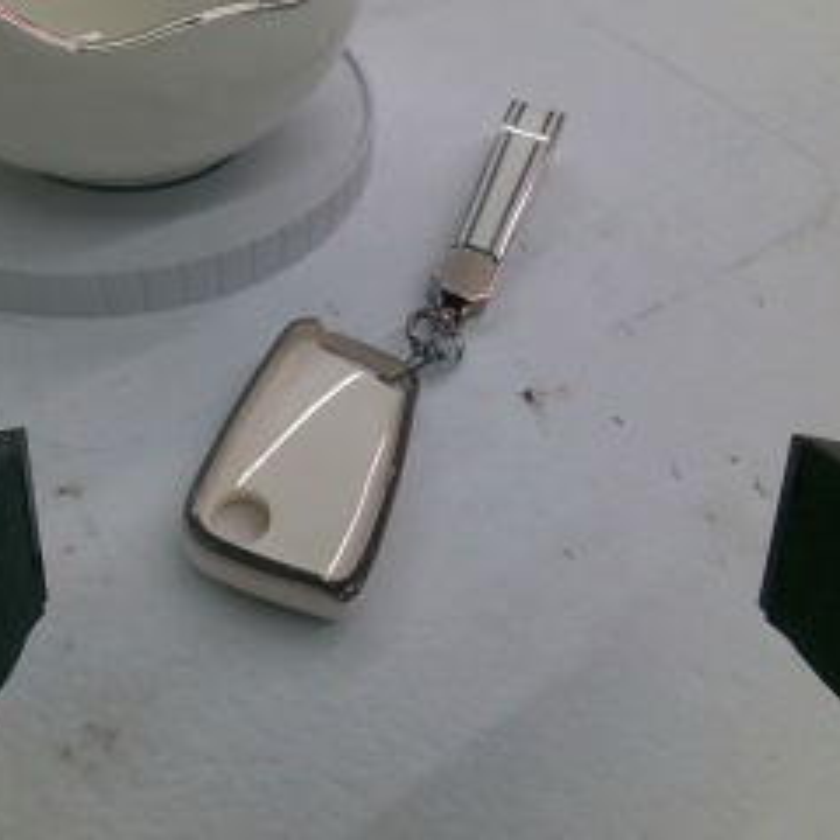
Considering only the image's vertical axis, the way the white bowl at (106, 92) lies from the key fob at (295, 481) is up.
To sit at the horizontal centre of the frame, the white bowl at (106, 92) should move right.
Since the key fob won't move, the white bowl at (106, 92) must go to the right in the image to meet it.
